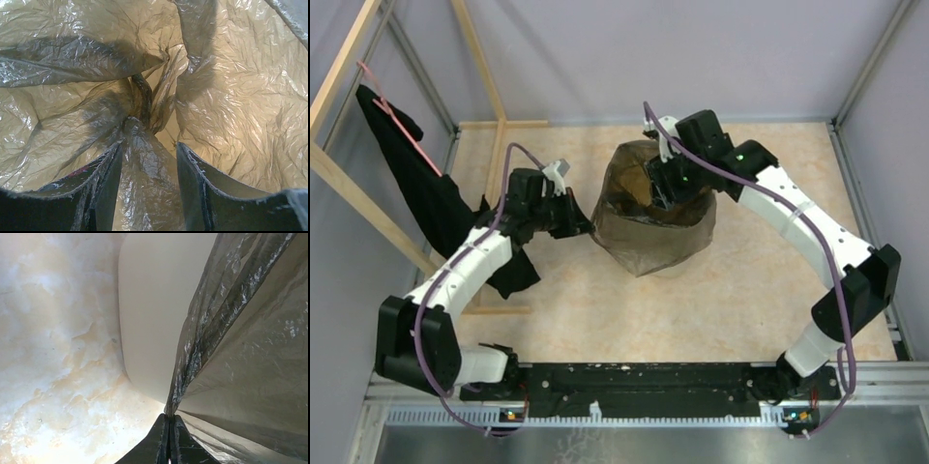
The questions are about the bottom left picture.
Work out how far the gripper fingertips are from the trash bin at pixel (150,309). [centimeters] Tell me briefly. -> From the end effector fingertips to the trash bin at pixel (150,309) it is 12.0 cm.
